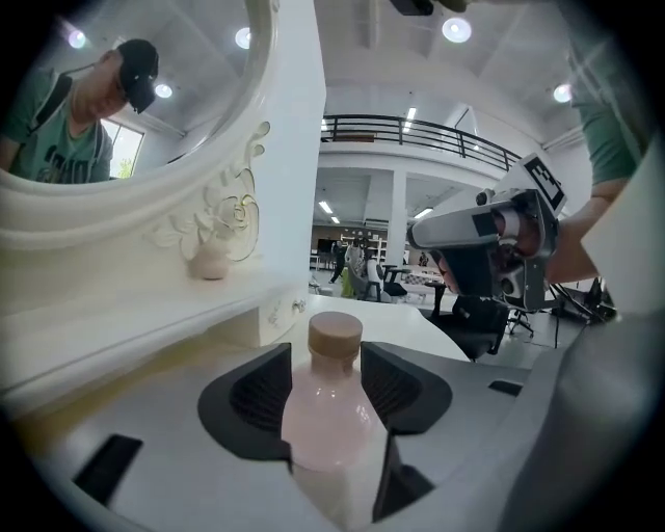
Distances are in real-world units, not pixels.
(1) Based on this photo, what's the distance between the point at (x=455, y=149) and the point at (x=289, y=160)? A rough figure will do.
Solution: 3.7m
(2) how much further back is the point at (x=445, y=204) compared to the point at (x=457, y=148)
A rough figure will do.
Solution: 1.0m
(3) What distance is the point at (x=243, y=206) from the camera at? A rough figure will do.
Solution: 0.3m
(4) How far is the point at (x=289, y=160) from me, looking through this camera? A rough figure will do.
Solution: 0.4m
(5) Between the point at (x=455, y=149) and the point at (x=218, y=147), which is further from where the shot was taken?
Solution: the point at (x=455, y=149)
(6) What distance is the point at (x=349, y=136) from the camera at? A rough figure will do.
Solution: 2.4m
